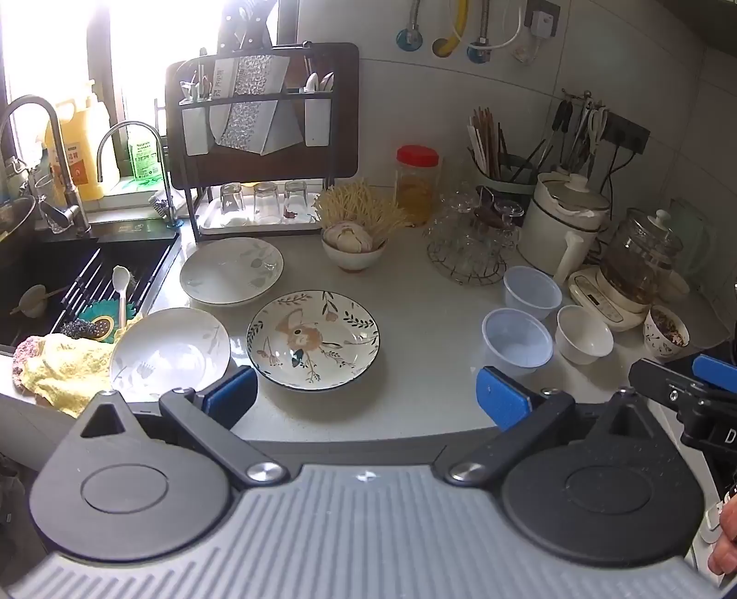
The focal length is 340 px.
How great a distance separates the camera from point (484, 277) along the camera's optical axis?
0.639 meters

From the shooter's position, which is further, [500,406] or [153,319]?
[153,319]

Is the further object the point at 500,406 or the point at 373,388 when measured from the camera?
the point at 373,388

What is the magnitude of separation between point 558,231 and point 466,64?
0.412m

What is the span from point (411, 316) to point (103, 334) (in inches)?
23.37

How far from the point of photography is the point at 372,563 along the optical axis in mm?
38

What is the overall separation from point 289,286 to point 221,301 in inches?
4.74

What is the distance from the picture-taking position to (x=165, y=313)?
0.455 metres

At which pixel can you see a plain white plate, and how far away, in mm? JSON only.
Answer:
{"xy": [171, 353], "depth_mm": 436}

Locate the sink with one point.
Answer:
(69, 285)

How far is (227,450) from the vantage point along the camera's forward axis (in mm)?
66

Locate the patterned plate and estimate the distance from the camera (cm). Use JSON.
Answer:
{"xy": [313, 339], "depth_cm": 48.8}

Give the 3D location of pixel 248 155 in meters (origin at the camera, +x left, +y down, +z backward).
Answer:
(0.232, -0.262, -0.613)

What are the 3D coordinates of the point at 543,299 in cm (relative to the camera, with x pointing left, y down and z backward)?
(-32.8, 1.8, -58.8)

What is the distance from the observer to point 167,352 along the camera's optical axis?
436 millimetres

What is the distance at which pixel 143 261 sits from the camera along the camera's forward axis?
0.672 meters

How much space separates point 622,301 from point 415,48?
0.673m

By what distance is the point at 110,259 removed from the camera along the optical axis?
657mm

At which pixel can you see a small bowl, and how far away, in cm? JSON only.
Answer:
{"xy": [353, 253], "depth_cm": 55.7}

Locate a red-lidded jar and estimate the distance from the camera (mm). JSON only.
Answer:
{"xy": [417, 184], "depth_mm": 716}

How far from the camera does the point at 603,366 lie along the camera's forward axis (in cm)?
49.9

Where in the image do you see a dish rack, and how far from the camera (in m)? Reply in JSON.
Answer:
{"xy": [261, 97], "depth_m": 0.500}

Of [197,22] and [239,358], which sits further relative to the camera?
[197,22]
